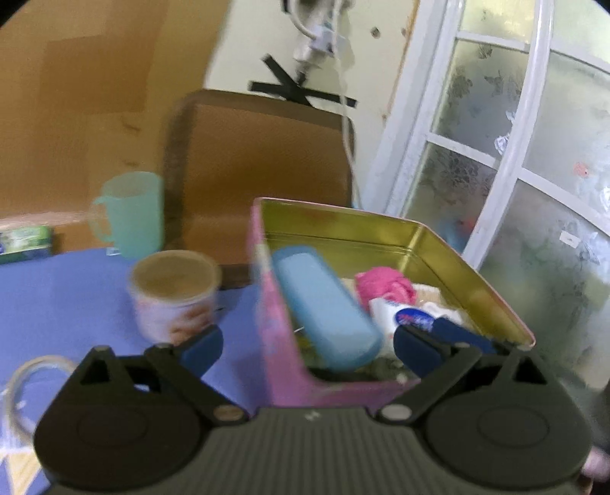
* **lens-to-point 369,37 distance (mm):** 436
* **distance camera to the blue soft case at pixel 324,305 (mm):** 235
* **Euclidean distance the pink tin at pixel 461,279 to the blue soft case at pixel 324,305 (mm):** 257
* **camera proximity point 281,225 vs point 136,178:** point 136,178
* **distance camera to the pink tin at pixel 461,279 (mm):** 379
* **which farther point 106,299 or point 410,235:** point 410,235
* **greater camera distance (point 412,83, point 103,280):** point 412,83
